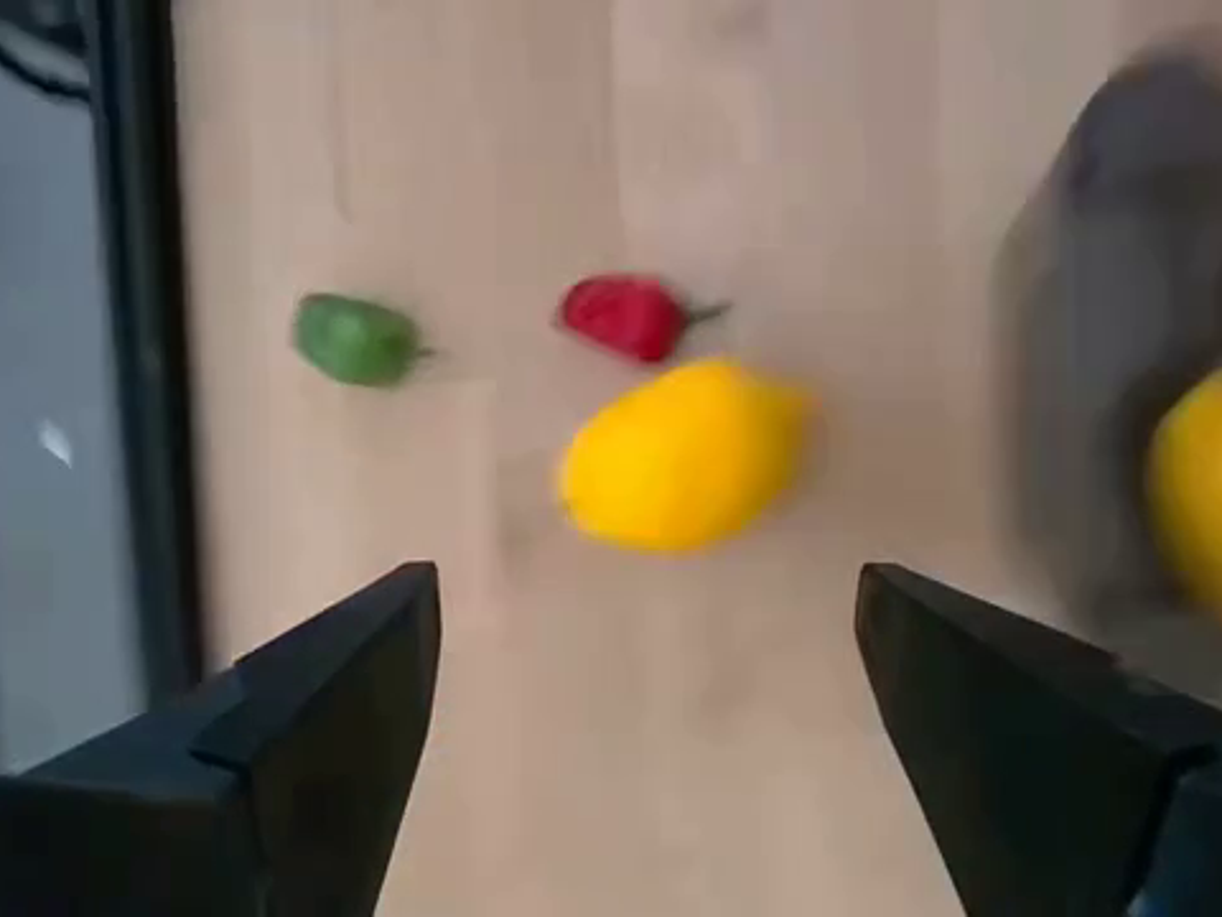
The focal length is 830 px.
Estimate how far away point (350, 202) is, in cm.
27.4
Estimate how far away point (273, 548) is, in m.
0.294
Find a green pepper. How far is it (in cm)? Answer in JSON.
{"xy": [355, 334], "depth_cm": 25.3}
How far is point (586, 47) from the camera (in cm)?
25.1
